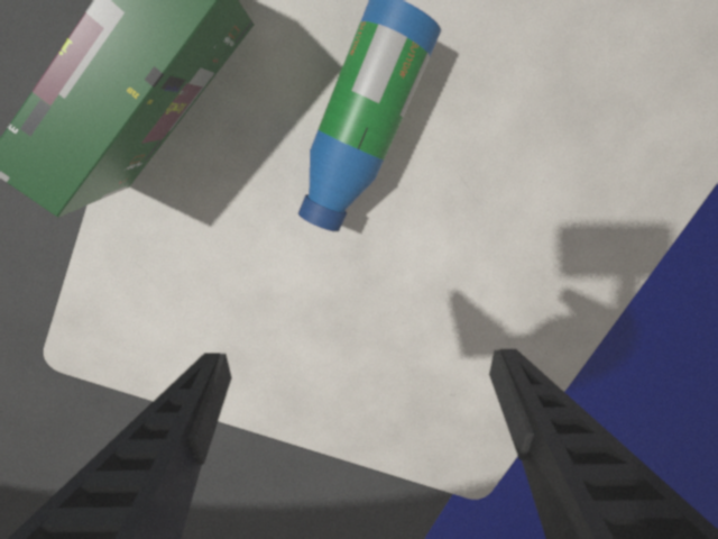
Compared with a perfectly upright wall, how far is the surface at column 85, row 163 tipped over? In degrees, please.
89 degrees

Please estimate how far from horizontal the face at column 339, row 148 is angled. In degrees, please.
20 degrees

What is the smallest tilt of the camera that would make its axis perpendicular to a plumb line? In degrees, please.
69 degrees

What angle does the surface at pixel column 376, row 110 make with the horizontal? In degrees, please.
8 degrees

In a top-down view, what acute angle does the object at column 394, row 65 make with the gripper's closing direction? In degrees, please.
65 degrees

